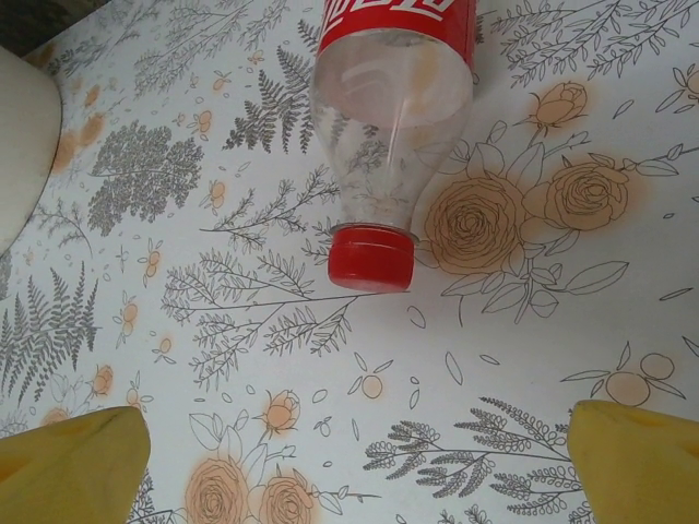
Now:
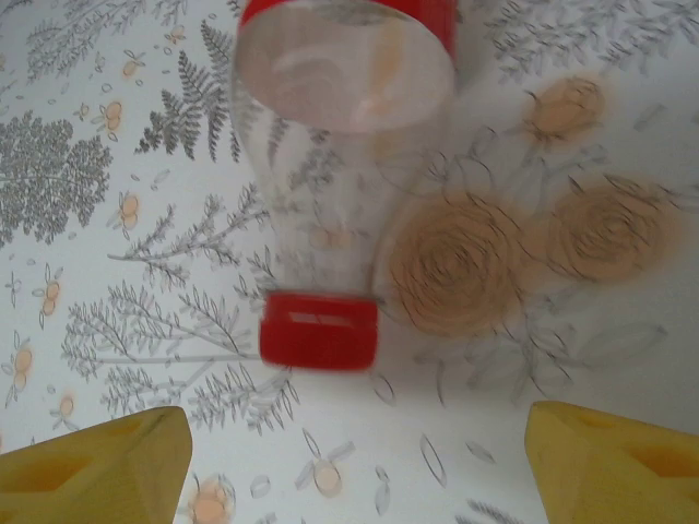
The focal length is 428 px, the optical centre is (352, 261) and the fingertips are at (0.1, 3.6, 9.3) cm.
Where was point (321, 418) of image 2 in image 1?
[368, 342]
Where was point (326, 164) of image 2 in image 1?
[375, 152]
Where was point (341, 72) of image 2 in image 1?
[389, 81]
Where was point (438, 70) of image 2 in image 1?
[461, 79]
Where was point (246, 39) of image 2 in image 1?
[322, 59]
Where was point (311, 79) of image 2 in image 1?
[366, 86]
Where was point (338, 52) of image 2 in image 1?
[387, 66]
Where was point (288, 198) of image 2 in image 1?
[346, 177]
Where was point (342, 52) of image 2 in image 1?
[390, 66]
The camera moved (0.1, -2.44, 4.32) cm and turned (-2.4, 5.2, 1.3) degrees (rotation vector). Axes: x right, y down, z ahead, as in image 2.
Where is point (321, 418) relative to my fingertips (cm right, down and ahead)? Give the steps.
Same point in image 1: (368, 342)
Lens distortion: small
Without the rotation = (368, 342) rotated by (2.4, -5.2, -1.3) degrees = (331, 324)
Disparity in y = 324 − 418 = -94 px
Pixels from centre = 324 − 261 = 63 px
Depth = (focal length × move down − pixels from centre × move ahead) ÷ disparity = (428 × (-2.44) − 63 × 4.32) ÷ (-94) = (-1044.32 − 272.16) ÷ (-94) = -1316.48 ÷ (-94) = 14.0 cm
Right of the camera = (x − centre x) × depth ÷ focal length = (321 − 352) × 14.0 ÷ 428 = -1.0 cm
Down from the camera = (y − centre y) × depth ÷ focal length = (418 − 261) × 14.0 ÷ 428 = 5.1 cm
From the fingertips = (right, down, depth) − fingertips = (-1.0, 5.1, 14.0) − (0.1, 3.6, 9.3) = (-1.1, 1.5, 4.7) cm
Between the fingers? no
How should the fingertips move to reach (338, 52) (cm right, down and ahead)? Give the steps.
Same point in image 1: (387, 66)
Lens distortion: small
Without the rotation = (387, 66) rotated by (2.4, -5.2, -1.3) degrees = (344, 44)
Disparity in y = 44 − 52 = -8 px, too small to triangulate
Depth by eye ≈ 10.1 cm
Right of the camera = (x − centre x) × depth ÷ focal length = (338 − 352) × 10.1 ÷ 428 = -0.3 cm
Down from the camera = (y − centre y) × depth ÷ focal length = (52 − 261) × 10.1 ÷ 428 = -4.9 cm
From the fingertips = (right, down, depth) − fingertips = (-0.3, -4.9, 10.1) − (0.1, 3.6, 9.3) = (-0.4, -8.5, 0.8) cm
Between the fingers? no
